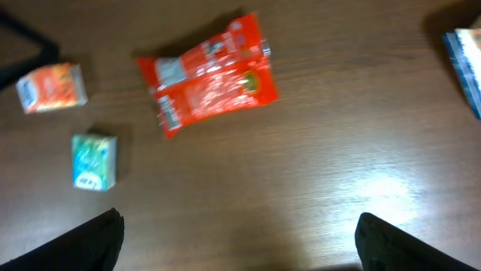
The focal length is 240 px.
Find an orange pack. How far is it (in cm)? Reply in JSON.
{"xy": [211, 82], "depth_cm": 30.2}
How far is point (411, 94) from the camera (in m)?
0.335
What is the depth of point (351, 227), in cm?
37.0
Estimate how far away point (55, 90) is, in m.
0.322
